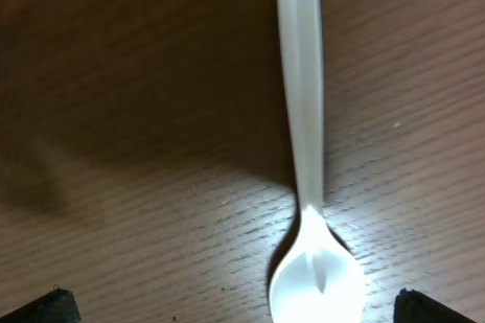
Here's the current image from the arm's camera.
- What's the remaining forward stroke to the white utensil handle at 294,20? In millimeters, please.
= 43
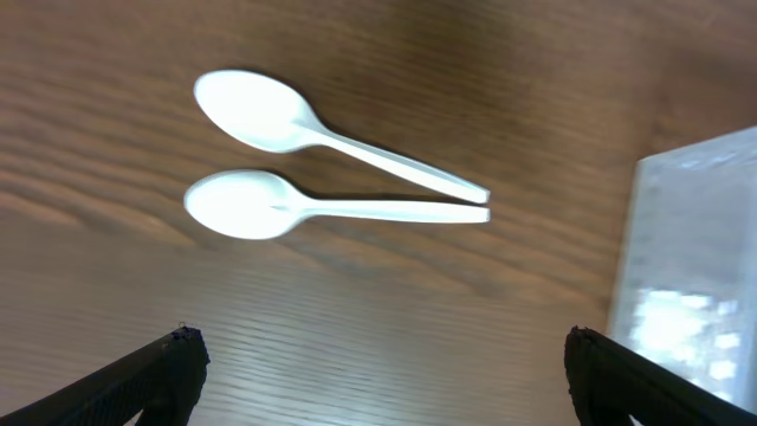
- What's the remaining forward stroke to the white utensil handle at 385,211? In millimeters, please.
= 131
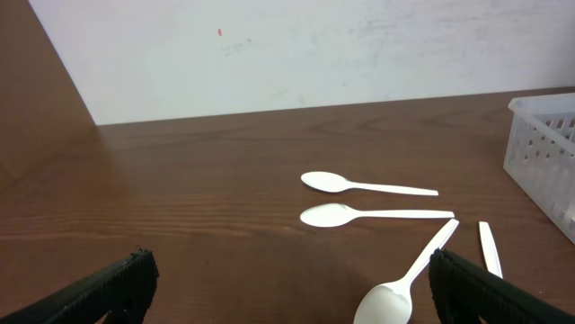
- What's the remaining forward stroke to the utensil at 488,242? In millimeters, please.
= 150
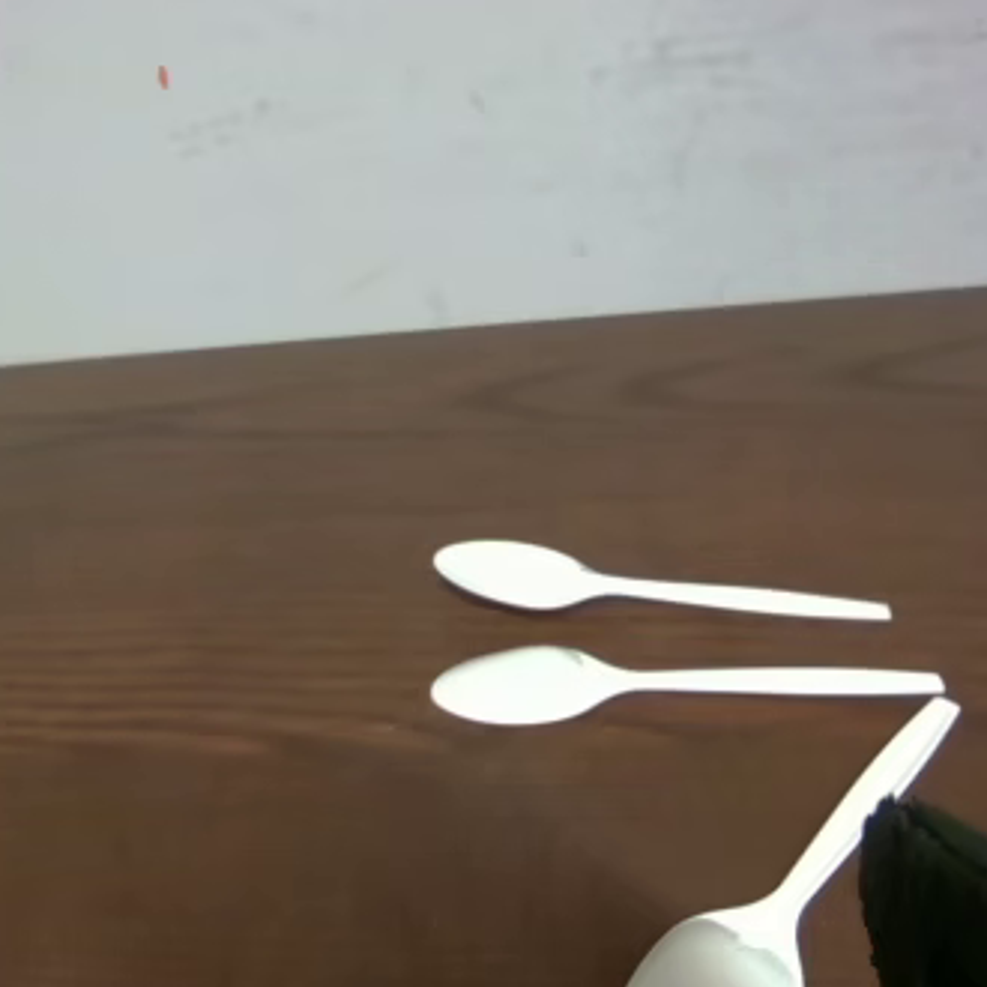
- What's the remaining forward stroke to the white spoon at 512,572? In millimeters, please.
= 264
